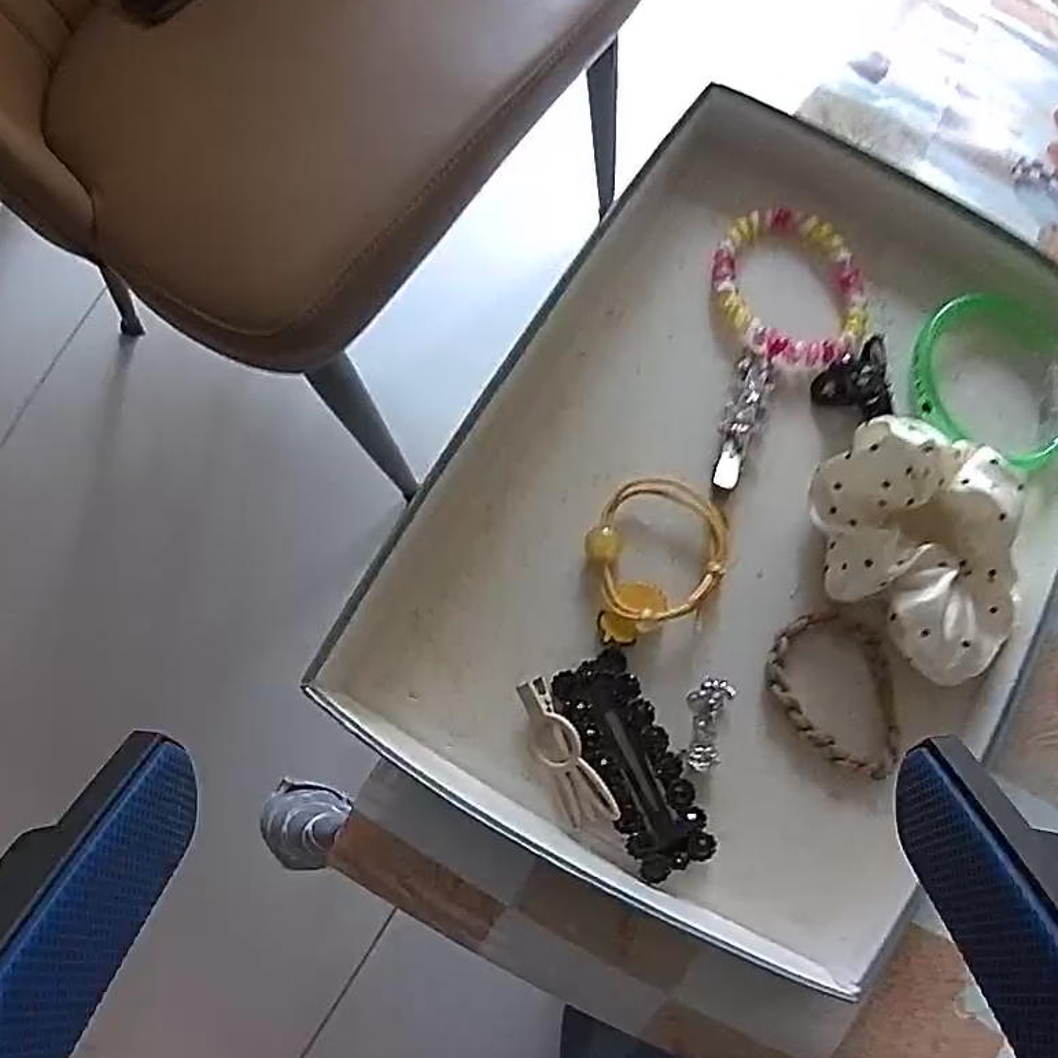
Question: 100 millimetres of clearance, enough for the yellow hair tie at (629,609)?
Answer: yes

